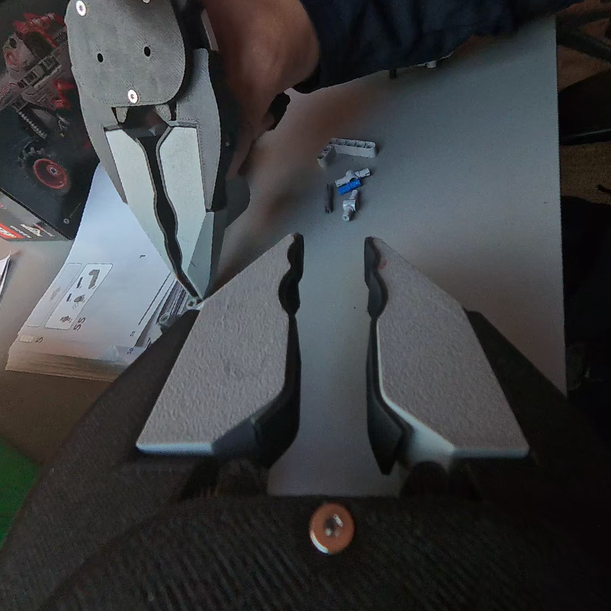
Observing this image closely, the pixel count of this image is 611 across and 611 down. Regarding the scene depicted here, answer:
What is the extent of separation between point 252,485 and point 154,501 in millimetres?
15

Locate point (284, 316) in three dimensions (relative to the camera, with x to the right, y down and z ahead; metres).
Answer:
(-0.005, 0.002, 0.095)

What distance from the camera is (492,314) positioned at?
0.167 meters

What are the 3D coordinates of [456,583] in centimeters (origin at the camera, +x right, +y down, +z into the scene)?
(1.9, 3.4, 4.7)

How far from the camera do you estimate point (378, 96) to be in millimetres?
279

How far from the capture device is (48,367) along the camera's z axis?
0.259 m

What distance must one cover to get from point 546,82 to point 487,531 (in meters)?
0.288

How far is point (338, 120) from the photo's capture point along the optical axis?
28.3cm

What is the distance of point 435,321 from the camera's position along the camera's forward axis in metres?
0.089

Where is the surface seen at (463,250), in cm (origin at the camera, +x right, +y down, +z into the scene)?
(8.6, -3.0, 18.8)

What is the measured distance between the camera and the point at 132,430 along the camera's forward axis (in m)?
0.071

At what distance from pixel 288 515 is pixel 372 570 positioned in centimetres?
1.3

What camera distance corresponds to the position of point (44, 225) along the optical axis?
1.029 ft

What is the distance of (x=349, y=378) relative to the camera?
0.587 feet

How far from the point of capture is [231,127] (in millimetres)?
171

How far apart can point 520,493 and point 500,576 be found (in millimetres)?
15
